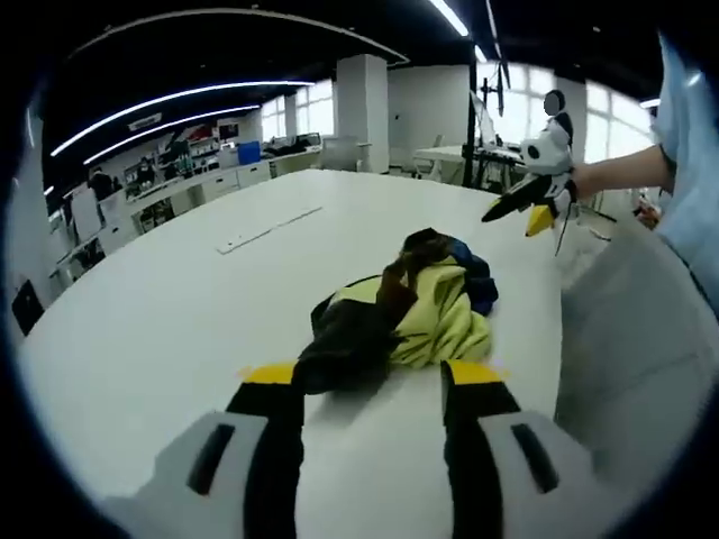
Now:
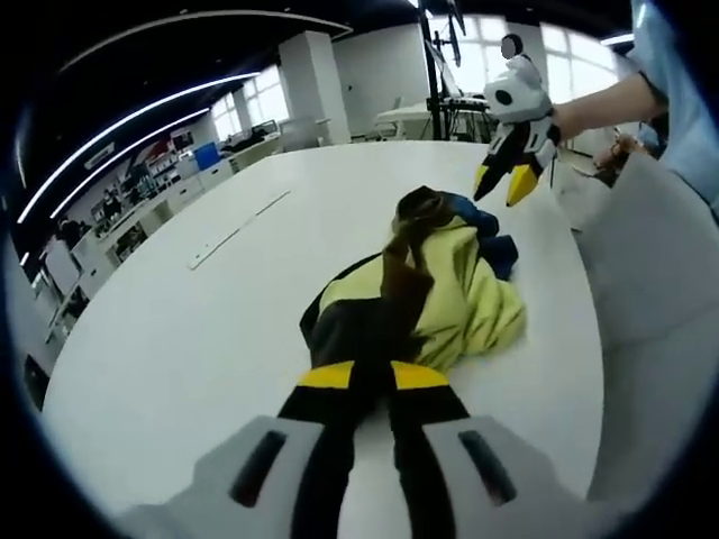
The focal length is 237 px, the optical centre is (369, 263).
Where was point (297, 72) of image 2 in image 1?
[349, 91]
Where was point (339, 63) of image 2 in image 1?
[391, 91]
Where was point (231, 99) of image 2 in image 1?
[283, 102]
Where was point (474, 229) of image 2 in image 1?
[463, 269]
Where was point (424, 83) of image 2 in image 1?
[465, 127]
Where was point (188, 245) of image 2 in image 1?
[220, 231]
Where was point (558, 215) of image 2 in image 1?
[553, 269]
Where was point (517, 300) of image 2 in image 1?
[486, 328]
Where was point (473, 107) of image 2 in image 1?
[503, 160]
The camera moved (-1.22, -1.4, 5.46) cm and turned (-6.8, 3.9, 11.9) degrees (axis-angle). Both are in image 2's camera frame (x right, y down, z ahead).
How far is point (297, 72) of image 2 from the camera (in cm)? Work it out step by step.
Match in image 1: (349, 91)
Lens distortion: too large to triangulate
Depth ≈ 311.7 cm
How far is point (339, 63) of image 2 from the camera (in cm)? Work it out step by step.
Match in image 1: (391, 91)
Lens distortion: too large to triangulate
Depth ≈ 373.1 cm
